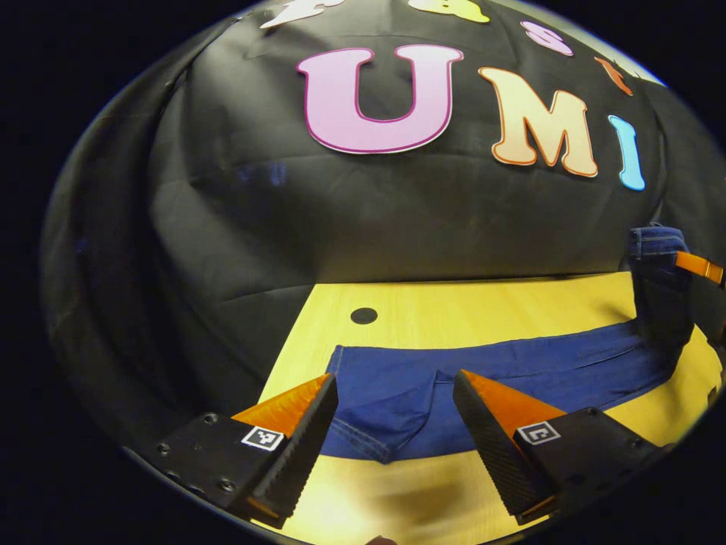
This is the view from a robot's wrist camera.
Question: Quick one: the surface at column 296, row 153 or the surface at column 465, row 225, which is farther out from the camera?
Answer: The surface at column 465, row 225.

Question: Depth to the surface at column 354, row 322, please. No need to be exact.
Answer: The camera is 29cm from the surface at column 354, row 322.

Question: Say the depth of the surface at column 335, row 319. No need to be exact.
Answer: About 29cm.

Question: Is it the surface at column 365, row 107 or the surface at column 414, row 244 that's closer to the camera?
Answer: The surface at column 365, row 107 is nearer.

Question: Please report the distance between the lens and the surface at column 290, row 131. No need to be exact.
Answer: Around 23cm.

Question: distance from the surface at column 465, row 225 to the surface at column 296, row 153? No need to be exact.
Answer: roughly 24cm

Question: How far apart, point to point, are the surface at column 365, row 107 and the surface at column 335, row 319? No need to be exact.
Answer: ~28cm

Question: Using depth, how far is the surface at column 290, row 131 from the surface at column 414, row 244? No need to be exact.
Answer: The distance is about 23cm.

